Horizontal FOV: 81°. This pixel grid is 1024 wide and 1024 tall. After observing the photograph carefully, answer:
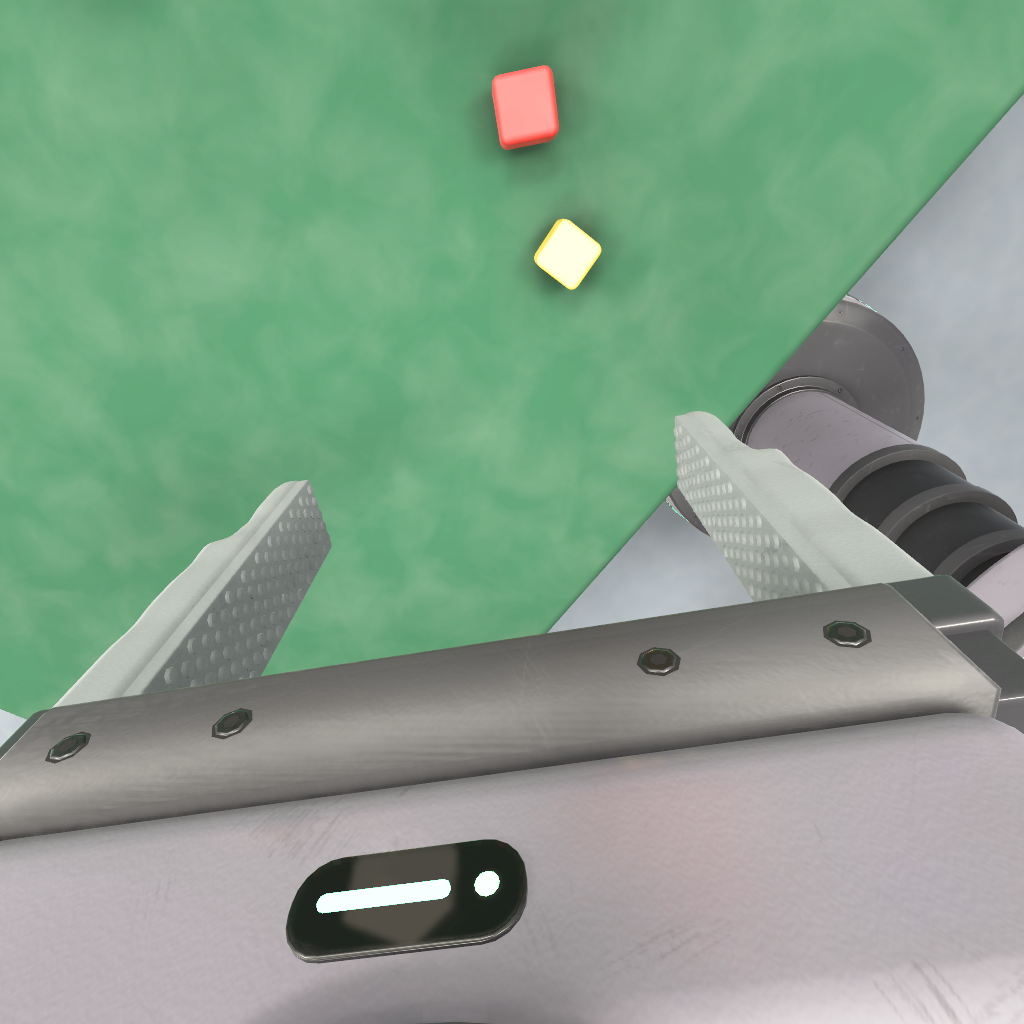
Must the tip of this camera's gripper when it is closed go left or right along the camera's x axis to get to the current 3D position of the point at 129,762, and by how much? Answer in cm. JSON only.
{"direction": "left", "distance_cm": 3.8}

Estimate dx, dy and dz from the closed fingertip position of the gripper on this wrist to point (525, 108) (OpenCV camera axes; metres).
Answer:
(0.012, -0.190, 0.110)

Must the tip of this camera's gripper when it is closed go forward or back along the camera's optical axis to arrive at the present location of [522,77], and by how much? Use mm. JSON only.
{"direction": "forward", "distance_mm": 105}

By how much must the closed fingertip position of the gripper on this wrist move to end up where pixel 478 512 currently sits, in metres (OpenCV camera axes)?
(-0.019, 0.009, 0.242)

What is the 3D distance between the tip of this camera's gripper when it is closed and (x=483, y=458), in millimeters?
226

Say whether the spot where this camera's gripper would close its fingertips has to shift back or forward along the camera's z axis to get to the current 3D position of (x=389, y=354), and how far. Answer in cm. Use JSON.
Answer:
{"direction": "forward", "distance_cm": 19.1}

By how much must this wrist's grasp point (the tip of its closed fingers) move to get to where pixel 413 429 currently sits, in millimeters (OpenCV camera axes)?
(-60, -46, 213)

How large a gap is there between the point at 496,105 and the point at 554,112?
0.03 meters

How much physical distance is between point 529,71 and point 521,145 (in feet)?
0.11

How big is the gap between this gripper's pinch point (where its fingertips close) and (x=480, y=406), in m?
0.22

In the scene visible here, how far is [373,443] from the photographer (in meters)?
0.40

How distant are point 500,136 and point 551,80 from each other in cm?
3.4

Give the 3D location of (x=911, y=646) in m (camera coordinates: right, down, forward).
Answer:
(0.042, 0.014, 0.063)

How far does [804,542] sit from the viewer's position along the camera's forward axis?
0.342ft

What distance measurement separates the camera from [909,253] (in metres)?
1.07

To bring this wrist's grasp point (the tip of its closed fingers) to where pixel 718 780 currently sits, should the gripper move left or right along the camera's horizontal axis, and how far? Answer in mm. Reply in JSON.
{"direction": "right", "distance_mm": 23}

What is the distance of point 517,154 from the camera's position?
1.083ft

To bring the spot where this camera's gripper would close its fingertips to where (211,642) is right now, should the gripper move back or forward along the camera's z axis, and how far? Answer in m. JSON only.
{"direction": "back", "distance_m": 0.066}

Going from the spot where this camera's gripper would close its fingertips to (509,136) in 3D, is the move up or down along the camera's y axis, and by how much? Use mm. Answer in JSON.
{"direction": "up", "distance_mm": 179}

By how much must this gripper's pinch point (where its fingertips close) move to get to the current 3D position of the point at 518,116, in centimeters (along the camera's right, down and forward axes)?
(0.8, -18.7, 11.2)
